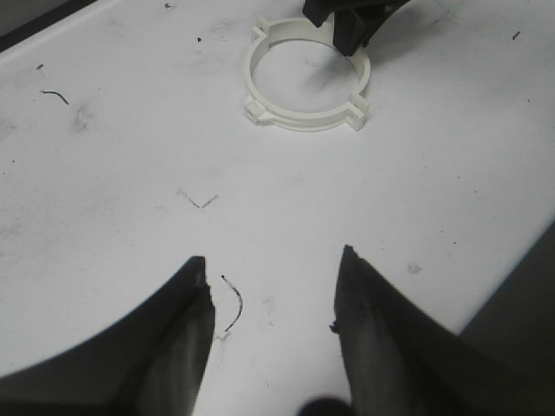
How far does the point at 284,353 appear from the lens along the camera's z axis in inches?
12.35

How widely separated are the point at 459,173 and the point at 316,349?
196mm

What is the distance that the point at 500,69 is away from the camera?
42.9 centimetres

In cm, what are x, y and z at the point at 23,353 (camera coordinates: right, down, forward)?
(-18.0, 10.3, 31.3)

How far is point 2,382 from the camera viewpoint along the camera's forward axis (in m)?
0.06

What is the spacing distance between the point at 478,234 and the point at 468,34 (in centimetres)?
22.9

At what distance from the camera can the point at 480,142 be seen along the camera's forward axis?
1.282 ft

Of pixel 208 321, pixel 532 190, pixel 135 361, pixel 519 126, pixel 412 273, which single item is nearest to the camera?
pixel 135 361

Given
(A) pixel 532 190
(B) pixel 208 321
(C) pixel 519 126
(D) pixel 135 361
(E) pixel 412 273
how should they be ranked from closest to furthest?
(D) pixel 135 361
(B) pixel 208 321
(E) pixel 412 273
(A) pixel 532 190
(C) pixel 519 126

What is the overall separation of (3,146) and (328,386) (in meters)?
0.34

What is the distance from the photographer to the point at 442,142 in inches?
15.41

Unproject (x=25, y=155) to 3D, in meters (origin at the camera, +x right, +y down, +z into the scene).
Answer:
(-0.224, -0.047, 0.385)

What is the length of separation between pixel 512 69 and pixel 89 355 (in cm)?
47.3

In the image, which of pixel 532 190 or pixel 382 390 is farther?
pixel 532 190

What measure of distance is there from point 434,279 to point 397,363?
27.6cm

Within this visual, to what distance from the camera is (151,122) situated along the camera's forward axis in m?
0.40

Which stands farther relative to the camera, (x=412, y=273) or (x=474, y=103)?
(x=474, y=103)

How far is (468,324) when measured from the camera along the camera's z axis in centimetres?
32.2

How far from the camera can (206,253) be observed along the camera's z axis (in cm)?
34.6

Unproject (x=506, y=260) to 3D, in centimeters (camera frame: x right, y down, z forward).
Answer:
(17.9, 4.1, 34.3)

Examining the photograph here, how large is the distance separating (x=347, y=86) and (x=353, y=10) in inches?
2.87

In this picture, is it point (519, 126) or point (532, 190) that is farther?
point (519, 126)

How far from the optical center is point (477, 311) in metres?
0.33
